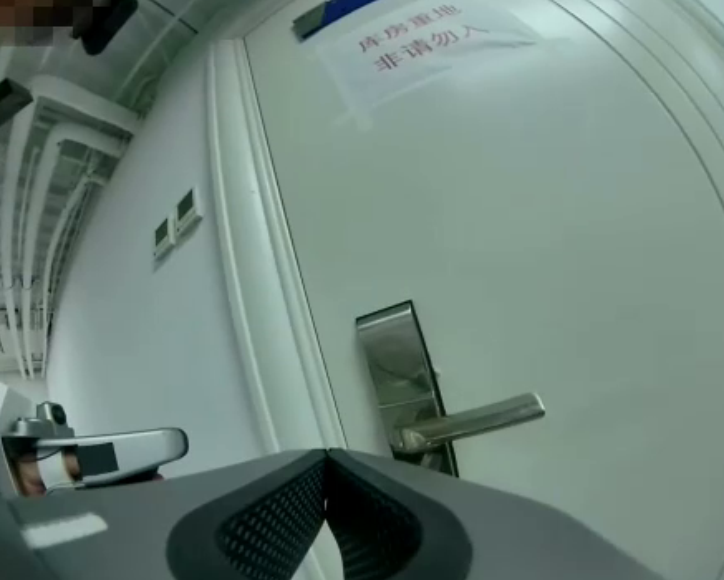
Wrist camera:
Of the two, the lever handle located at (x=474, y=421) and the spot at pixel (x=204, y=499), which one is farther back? The lever handle located at (x=474, y=421), by depth.
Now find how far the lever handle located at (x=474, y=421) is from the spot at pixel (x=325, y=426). The distance is about 18.0 cm.
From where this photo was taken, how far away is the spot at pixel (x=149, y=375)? Looks like 46.9 cm.
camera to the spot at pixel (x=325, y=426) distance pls It's 28.2 cm away.
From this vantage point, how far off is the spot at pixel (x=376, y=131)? Maybe 31.4 cm.
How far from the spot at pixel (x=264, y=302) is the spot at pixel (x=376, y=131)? I'd say 27.5 cm.
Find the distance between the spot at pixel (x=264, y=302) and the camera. 32.9 cm from the camera.
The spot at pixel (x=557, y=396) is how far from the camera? Maybe 20.4 cm.
